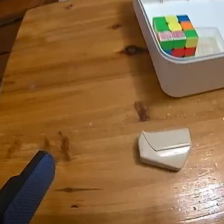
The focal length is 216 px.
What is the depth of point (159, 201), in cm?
21.5
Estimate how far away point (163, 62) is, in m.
0.229
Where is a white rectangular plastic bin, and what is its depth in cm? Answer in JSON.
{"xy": [215, 74], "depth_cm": 25.1}
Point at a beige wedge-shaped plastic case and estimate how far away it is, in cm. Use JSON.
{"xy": [165, 148], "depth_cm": 22.5}
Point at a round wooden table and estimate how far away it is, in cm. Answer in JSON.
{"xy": [85, 81], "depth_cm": 30.8}
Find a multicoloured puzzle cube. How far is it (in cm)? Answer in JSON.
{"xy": [175, 36], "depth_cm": 27.4}
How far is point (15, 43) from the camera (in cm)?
36.8
